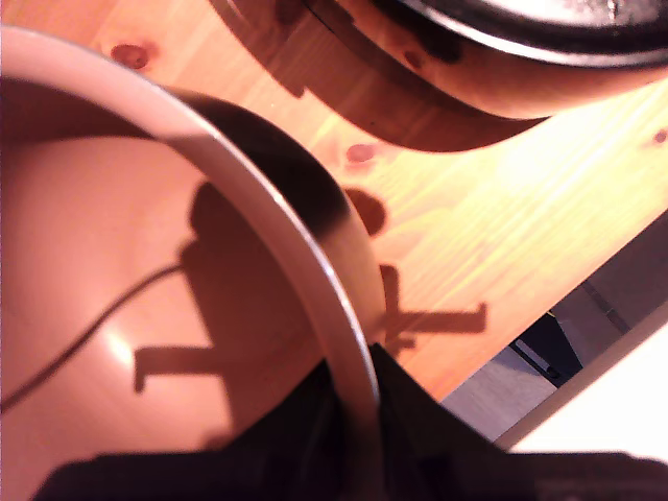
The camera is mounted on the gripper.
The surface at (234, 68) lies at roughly 28.2 cm from the camera.
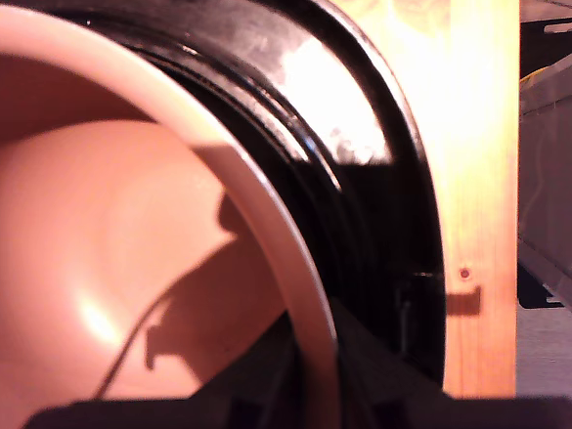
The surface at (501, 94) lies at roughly 27.3 cm from the camera.
